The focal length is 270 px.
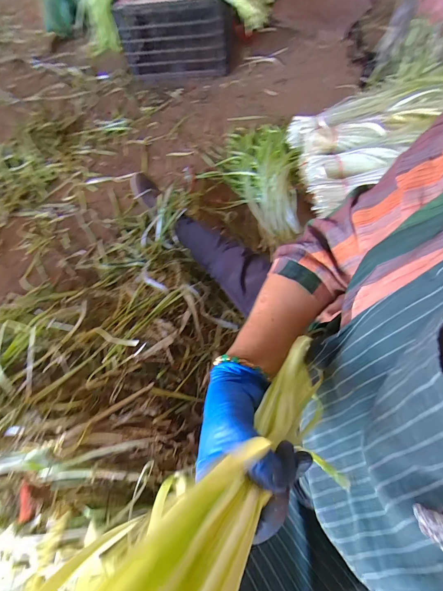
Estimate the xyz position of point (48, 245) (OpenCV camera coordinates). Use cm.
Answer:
(-60.5, -17.6, 95.7)

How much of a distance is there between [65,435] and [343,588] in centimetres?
45.1

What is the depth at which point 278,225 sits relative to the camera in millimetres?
863

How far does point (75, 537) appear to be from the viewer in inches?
16.59

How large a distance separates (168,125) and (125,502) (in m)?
1.32

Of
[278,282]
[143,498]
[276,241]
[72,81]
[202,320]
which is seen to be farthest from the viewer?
[72,81]

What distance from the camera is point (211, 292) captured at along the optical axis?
74.8 centimetres

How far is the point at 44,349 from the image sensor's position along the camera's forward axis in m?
0.55

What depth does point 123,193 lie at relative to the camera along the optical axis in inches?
41.54

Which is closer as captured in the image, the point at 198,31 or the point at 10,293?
the point at 10,293

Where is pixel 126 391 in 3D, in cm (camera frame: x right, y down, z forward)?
(-19.0, 19.4, 54.8)

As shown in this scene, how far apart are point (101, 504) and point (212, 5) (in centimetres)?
157.9

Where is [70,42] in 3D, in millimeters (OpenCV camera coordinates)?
(-797, -1329, 1442)

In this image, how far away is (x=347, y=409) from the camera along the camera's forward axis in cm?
26.1

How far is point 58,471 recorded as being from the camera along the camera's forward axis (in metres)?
0.46

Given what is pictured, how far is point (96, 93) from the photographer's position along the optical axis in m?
1.29

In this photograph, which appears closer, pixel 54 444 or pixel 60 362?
pixel 54 444

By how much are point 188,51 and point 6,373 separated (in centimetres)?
141.6

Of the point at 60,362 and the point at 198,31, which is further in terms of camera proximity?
the point at 198,31

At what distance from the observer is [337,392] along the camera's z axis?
0.26m

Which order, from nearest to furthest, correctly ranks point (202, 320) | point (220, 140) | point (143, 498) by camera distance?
point (143, 498), point (202, 320), point (220, 140)

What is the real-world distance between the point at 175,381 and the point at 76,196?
86.3 cm

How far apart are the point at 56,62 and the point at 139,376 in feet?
5.08
